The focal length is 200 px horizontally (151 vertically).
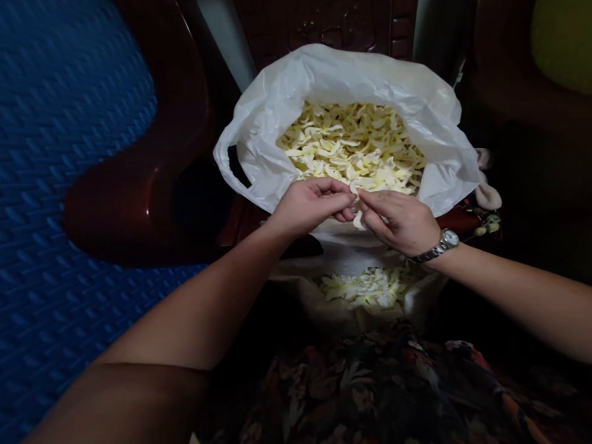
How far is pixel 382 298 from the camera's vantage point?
438 mm

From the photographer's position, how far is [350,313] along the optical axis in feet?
1.49

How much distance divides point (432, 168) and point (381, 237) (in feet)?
0.92

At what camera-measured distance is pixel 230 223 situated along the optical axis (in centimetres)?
52.1

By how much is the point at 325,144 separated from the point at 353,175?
120 millimetres

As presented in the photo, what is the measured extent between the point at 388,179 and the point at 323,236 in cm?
22.8

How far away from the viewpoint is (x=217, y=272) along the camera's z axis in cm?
24.0

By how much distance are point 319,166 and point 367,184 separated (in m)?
0.13

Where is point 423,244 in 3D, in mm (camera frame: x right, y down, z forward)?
(141, 34, 195)

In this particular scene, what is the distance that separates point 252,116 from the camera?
0.39 m

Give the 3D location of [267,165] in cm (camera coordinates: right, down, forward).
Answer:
(-5.4, -15.1, 41.1)

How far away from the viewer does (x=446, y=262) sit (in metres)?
0.20

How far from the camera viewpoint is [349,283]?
0.51m

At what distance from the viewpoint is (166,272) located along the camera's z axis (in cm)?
48.0

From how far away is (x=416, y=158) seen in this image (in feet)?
1.45

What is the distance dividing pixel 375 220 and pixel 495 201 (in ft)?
1.07

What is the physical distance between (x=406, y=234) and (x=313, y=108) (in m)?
0.41

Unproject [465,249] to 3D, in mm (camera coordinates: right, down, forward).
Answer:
(198, 43, 195)
